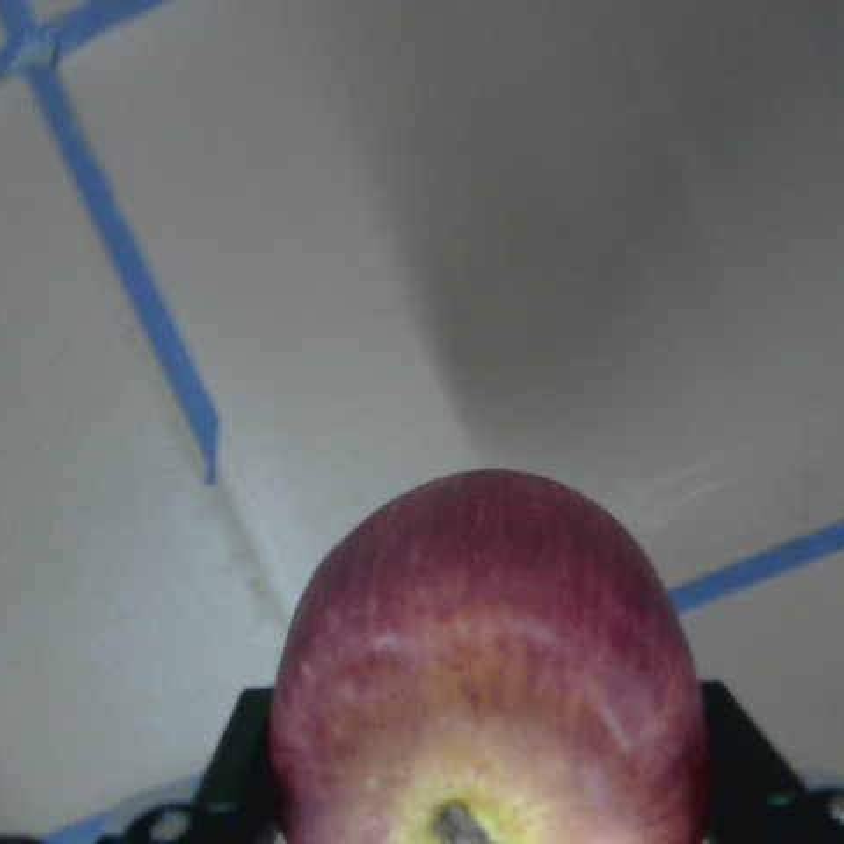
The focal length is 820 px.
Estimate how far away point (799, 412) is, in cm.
25.9
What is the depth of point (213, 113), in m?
0.24
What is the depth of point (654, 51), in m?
0.24
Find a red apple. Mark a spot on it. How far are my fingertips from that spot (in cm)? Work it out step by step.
Where the fingertips would meet: at (478, 716), depth ≈ 16.0 cm
Red apple: at (487, 684), depth ≈ 13.2 cm
Forward = object depth − fingertip depth = 13.2 − 16.0 = -2.8 cm
Right of the fingertips ≈ -0.1 cm
Down from the fingertips ≈ -1.5 cm
Total distance = √(forward² + right² + down²) = √((-2.8)² + (-0.1)² + (-1.5)²) = 3.2 cm
